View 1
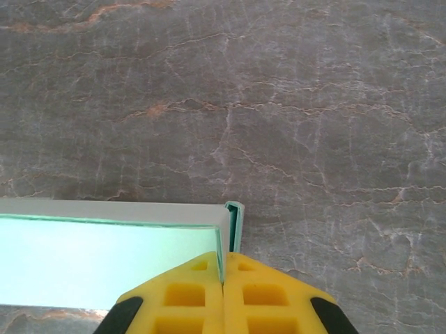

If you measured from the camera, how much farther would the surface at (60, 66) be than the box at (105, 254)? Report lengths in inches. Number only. 6.0
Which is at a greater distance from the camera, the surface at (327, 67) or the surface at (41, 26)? surface at (41, 26)
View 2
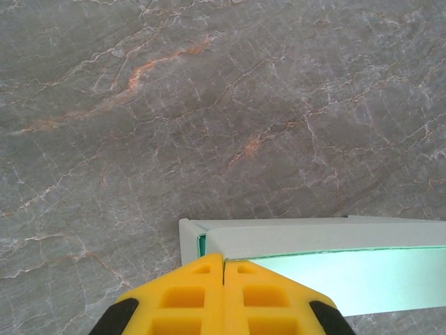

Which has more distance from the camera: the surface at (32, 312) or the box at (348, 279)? surface at (32, 312)
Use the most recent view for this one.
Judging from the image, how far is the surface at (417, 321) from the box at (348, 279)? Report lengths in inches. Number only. 7.8
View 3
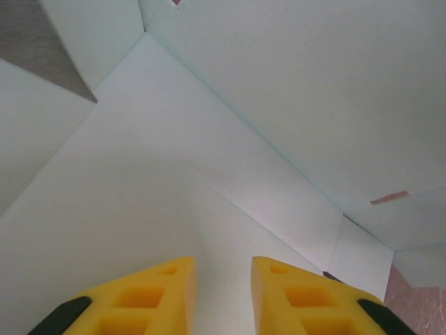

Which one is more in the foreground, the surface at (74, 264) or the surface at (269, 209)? surface at (74, 264)
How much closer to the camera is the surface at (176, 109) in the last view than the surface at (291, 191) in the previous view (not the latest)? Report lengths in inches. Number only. 5.0
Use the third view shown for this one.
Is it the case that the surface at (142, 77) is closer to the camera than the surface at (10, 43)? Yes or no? No
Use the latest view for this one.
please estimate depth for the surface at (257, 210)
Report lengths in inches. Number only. 5.2
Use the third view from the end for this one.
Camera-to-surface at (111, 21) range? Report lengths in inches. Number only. 9.7
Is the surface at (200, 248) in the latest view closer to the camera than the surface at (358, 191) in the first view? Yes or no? Yes
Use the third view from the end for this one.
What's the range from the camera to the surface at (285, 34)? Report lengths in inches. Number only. 8.7
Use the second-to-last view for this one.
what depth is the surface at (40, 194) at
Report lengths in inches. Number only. 7.9
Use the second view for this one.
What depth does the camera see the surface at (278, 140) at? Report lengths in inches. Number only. 9.8
